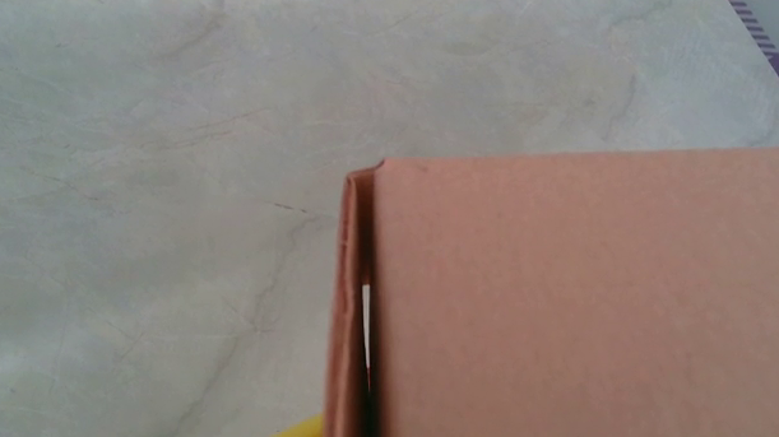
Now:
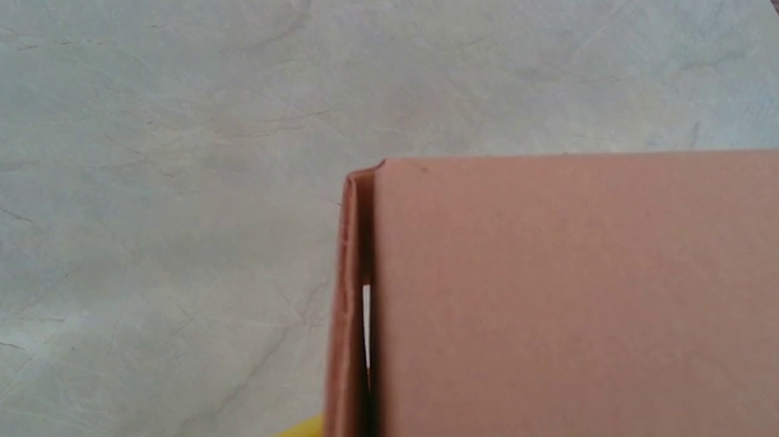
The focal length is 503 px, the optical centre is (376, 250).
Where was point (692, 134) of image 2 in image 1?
[630, 88]
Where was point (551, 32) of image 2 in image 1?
[477, 3]
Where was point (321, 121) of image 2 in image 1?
[249, 122]
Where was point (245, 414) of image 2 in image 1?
[204, 430]
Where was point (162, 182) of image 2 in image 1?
[88, 207]
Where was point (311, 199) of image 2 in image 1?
[248, 203]
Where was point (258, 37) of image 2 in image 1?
[172, 44]
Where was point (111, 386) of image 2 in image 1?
[59, 423]
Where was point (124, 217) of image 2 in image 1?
[51, 248]
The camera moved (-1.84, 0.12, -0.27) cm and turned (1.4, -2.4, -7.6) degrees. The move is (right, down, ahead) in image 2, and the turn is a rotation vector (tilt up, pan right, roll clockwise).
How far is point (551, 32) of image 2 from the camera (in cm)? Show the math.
Match in image 1: (477, 3)
Lens distortion: small
With the camera's turn undone = (477, 3) rotated by (-1.4, 2.4, 7.6) degrees = (529, 32)
Parallax in x = 529 − 551 = -22 px
Pixels from centre = 529 − 376 = 153 px
Depth = (focal length × move right − pixels from centre × move ahead) / parallax = (503 × (-1.84) − 153 × (-0.27)) / (-22) = (-925.52 − (-41.31)) / (-22) = -884.21 / (-22) = 40.2 cm
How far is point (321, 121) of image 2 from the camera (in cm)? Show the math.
Match in image 1: (249, 122)
Lens distortion: small
With the camera's turn undone = (249, 122) rotated by (-1.4, 2.4, 7.6) degrees = (289, 122)
Parallax in x = 289 − 321 = -32 px
Pixels from centre = 289 − 376 = -87 px
Depth = (focal length × move right − pixels from centre × move ahead) / parallax = (503 × (-1.84) − (-87) × (-0.27)) / (-32) = (-925.52 − 23.49) / (-32) = -949.01 / (-32) = 29.7 cm
